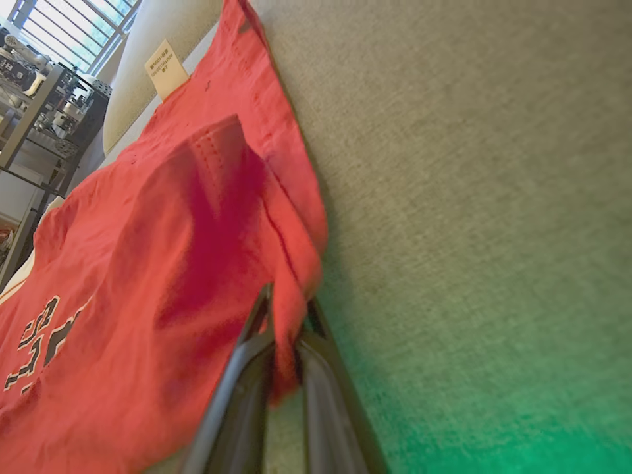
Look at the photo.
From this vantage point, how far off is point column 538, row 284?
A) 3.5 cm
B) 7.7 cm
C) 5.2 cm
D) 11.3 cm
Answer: B
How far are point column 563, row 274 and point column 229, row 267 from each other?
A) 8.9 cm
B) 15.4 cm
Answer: A
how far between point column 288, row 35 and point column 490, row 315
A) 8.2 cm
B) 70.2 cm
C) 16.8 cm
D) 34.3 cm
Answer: C
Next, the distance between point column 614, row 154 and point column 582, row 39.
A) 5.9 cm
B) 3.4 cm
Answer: B
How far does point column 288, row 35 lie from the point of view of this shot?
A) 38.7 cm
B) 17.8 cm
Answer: B
